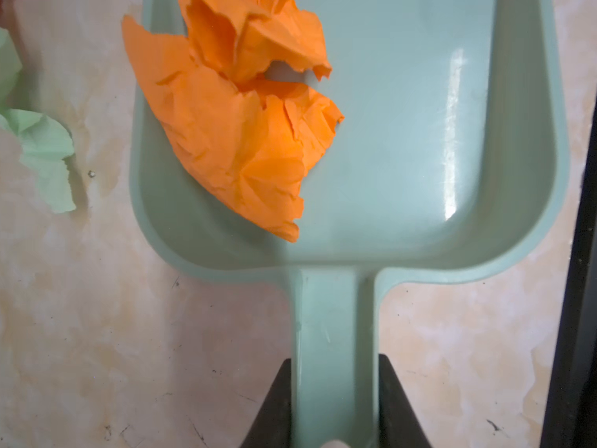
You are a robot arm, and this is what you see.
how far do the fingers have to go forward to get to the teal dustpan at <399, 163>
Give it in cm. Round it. about 5 cm
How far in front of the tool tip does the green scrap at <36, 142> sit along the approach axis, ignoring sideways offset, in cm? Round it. about 7 cm
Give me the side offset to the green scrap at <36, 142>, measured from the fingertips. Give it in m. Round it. 0.14 m to the left
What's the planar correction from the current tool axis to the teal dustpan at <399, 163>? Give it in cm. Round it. 3 cm to the right / 6 cm up
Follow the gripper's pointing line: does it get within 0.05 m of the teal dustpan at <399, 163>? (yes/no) no
